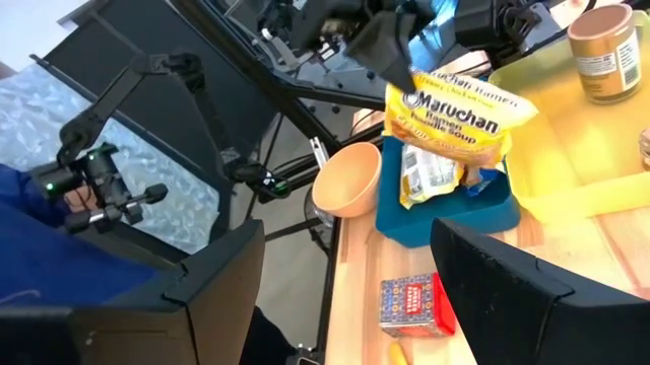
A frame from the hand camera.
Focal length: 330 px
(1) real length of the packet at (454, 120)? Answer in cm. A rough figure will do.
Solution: About 12 centimetres
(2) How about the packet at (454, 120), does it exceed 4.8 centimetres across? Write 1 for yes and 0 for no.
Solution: 1
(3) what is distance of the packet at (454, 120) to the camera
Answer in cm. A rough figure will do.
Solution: About 31 centimetres
